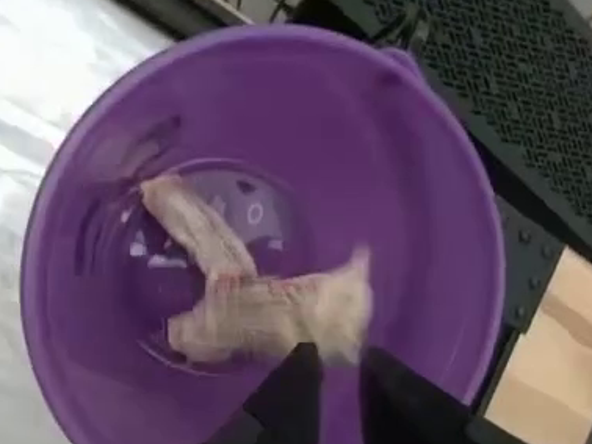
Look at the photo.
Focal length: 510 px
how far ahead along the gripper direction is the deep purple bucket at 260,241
0.138 metres
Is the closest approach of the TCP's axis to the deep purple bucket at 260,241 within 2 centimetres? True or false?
false
